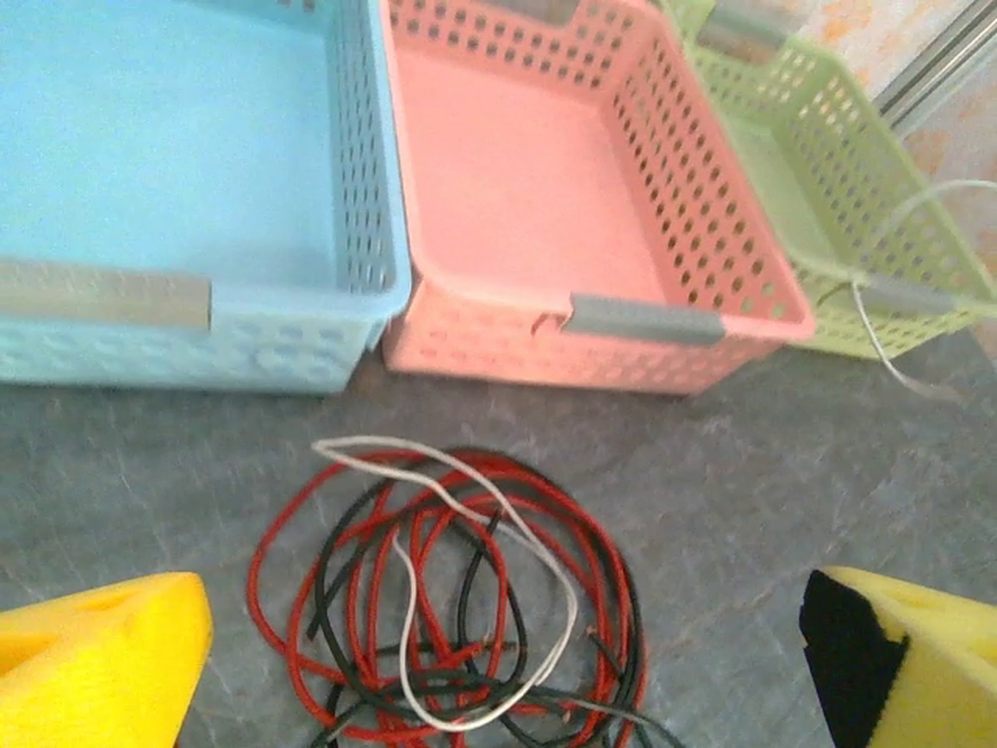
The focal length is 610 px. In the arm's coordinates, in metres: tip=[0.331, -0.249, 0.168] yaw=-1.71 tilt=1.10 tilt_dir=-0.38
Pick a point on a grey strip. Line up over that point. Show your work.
Grey strip: pixel (36, 289)
Spot straight below the gripper: (320, 704)
Error right in the picture ~ -0.106 m
Error up in the picture ~ 0.090 m
Picture right, in the arm's axes = (cos(yaw), sin(yaw)) = (cos(-1.71), sin(-1.71)) = (-0.139, -0.990)
Picture up, in the arm's axes = (-sin(yaw), cos(yaw)) = (0.990, -0.139)
Move = error right * picture right + error up * picture up = -0.106 * (-0.139, -0.990) + 0.090 * (0.990, -0.139) = (0.104, 0.092) m
New position = tip + move = (0.331, -0.249) + (0.104, 0.092) = (0.435, -0.157) m
Length of the move = sqrt(0.104**2 + 0.092**2) = 0.139 m
Lined up already (within 0.02 m)? 0.139 >= 0.02, so no
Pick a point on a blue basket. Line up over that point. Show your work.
Blue basket: pixel (203, 214)
Spot straight below the gripper: (320, 704)
Error right in the picture ~ -0.089 m
Error up in the picture ~ 0.208 m
Picture right, in the arm's axes = (cos(yaw), sin(yaw)) = (cos(-1.71), sin(-1.71)) = (-0.139, -0.990)
Picture up, in the arm's axes = (-sin(yaw), cos(yaw)) = (0.990, -0.139)
Move = error right * picture right + error up * picture up = -0.089 * (-0.139, -0.990) + 0.208 * (0.990, -0.139) = (0.218, 0.059) m
New position = tip + move = (0.331, -0.249) + (0.218, 0.059) = (0.549, -0.190) m
Length of the move = sqrt(0.218**2 + 0.059**2) = 0.226 m
Lined up already (within 0.02 m)? 0.226 >= 0.02, so no
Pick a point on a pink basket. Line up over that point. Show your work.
Pink basket: pixel (594, 245)
Spot straight below the gripper: (320, 704)
Error right in the picture ~ 0.134 m
Error up in the picture ~ 0.271 m
Picture right, in the arm's axes = (cos(yaw), sin(yaw)) = (cos(-1.71), sin(-1.71)) = (-0.139, -0.990)
Picture up, in the arm's axes = (-sin(yaw), cos(yaw)) = (0.990, -0.139)
Move = error right * picture right + error up * picture up = 0.134 * (-0.139, -0.990) + 0.271 * (0.990, -0.139) = (0.250, -0.170) m
New position = tip + move = (0.331, -0.249) + (0.250, -0.170) = (0.581, -0.419) m
Length of the move = sqrt(0.250**2 + (-0.170)**2) = 0.302 m
Lined up already (within 0.02 m)? 0.302 >= 0.02, so no
